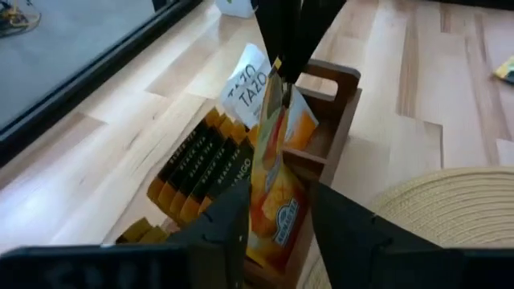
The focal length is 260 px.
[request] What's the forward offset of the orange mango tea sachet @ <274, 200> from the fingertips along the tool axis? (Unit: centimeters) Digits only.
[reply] 4.7
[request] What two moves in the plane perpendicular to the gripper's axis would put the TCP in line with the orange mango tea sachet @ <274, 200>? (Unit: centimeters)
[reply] 0.1 to the left, 3.3 down
